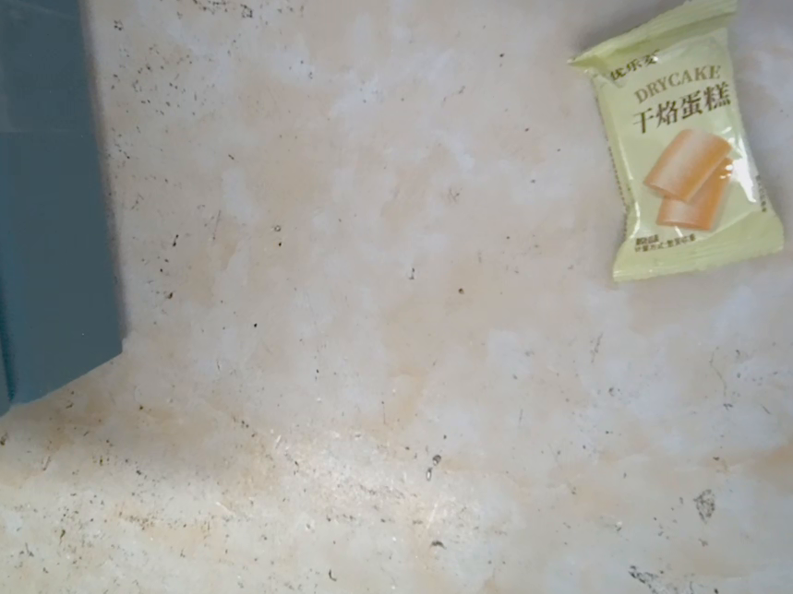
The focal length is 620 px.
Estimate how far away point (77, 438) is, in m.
0.314
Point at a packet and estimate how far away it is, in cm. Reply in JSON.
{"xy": [703, 220], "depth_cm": 21.3}
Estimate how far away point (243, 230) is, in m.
0.274
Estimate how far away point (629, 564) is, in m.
0.250
